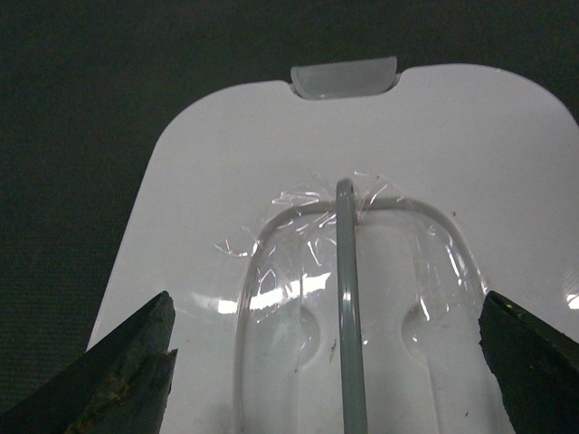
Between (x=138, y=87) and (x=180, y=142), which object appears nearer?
(x=180, y=142)

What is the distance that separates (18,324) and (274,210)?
143mm

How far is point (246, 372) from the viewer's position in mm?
131

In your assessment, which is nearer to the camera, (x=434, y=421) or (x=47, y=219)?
(x=434, y=421)

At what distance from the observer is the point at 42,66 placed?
12.48 inches

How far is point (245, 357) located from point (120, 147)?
0.18m

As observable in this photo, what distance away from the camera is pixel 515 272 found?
0.439 feet

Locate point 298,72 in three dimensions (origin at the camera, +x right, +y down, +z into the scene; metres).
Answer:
(0.001, -0.101, 0.241)

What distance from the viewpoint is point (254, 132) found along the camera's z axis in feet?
0.61

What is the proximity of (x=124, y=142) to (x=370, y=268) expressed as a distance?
0.19 metres

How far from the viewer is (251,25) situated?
304 mm

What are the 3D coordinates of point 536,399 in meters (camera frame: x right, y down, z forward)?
(0.051, 0.037, 0.078)

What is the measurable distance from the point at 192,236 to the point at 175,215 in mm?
15

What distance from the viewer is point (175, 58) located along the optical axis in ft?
0.97

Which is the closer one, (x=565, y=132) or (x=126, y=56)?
(x=565, y=132)

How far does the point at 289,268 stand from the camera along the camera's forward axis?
0.520 feet

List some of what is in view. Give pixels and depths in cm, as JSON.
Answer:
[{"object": "white lid", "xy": [471, 144], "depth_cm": 16.4}]

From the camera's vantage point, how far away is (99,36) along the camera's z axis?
1.082 feet
